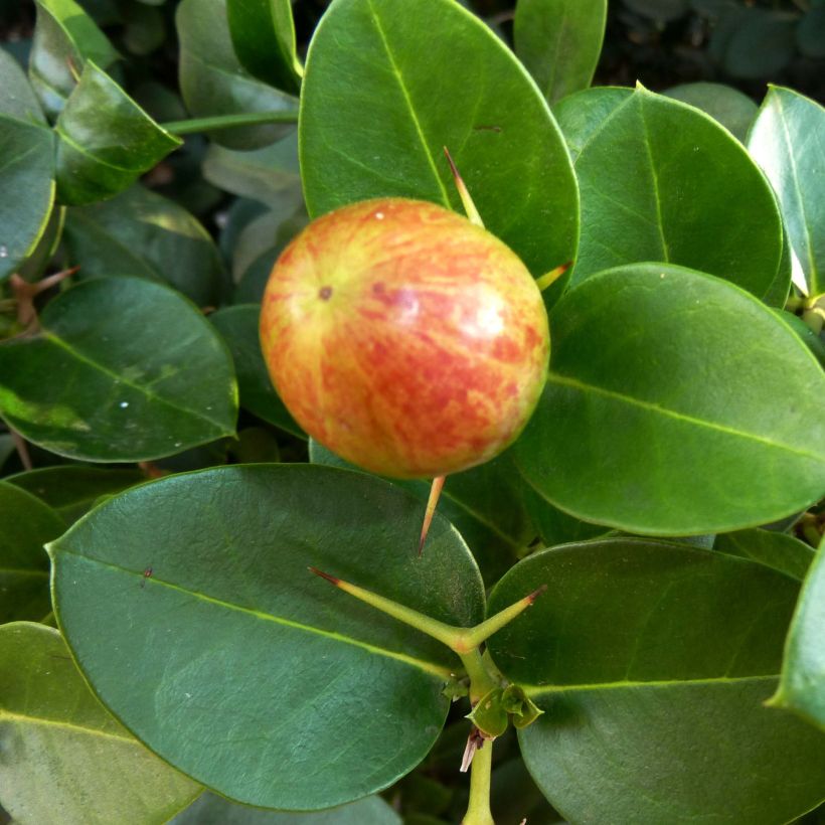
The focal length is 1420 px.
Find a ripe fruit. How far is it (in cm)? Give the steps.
Pixel: (405, 337)
Endpoints: (281, 255), (526, 418)
Size in the image = sqrt((526 - 281)^2 + (418 - 255)^2) = 294 px
Actual size: about 2.8 cm
Depth = focal length * actual size / size in the image = 1420 * 2.8 / 294 = 13.5 cm
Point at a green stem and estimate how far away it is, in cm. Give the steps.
Pixel: (229, 121)
Endpoints: (163, 128), (297, 114)
Size in the image = sqrt((297 - 163)^2 + (128 - 114)^2) = 135 px
Actual size: about 2.1 cm
Depth = focal length * actual size / size in the image = 1420 * 2.1 / 135 = 22.1 cm
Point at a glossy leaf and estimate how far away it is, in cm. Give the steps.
Pixel: (267, 628)
Endpoints: (55, 570), (448, 676)
Size in the image = sqrt((448 - 55)^2 + (676 - 570)^2) = 407 px
Actual size: about 4.7 cm
Depth = focal length * actual size / size in the image = 1420 * 4.7 / 407 = 16.4 cm
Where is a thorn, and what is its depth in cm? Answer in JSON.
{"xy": [431, 508], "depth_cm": 15.4}
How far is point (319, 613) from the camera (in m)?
0.17
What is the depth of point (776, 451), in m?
0.14
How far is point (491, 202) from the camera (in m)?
0.16
